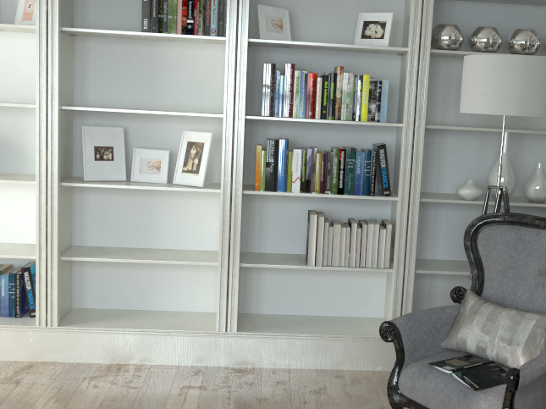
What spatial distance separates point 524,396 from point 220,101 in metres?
2.43

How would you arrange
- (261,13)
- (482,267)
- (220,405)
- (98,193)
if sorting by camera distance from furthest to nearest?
(98,193) > (261,13) > (220,405) > (482,267)

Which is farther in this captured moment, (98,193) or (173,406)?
(98,193)

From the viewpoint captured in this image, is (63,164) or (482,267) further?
(63,164)

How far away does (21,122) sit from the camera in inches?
173

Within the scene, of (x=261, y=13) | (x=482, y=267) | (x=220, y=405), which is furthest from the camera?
(x=261, y=13)

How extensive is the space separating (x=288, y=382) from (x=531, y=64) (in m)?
2.03

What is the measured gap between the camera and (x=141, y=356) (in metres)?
4.19

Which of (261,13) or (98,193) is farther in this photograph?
(98,193)

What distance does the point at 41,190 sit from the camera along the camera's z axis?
4.09 metres

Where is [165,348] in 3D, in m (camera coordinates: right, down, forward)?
(-0.59, 0.79, 4.19)

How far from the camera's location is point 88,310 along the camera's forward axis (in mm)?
4514

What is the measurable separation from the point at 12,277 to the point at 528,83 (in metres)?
2.94

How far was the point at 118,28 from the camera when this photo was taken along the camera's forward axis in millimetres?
4333

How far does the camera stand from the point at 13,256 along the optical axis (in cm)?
417

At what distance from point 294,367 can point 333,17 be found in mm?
2007

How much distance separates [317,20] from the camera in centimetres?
433

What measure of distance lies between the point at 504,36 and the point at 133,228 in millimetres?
2459

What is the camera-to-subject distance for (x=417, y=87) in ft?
13.2

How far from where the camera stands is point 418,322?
325 centimetres

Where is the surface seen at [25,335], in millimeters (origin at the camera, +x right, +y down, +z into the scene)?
(-1338, 714, 4178)

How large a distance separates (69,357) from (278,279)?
126cm

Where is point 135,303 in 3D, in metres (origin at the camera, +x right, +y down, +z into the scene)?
(-0.82, 0.59, 4.55)
